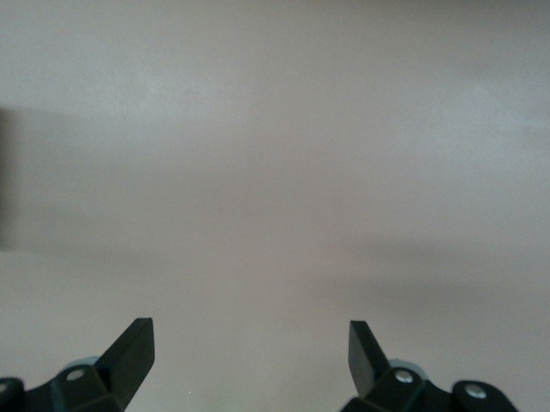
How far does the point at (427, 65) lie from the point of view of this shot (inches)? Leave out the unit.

21.1

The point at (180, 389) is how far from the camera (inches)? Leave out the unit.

25.1

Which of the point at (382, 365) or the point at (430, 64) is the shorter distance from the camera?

point at (382, 365)

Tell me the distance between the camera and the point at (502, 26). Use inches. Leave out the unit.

20.6

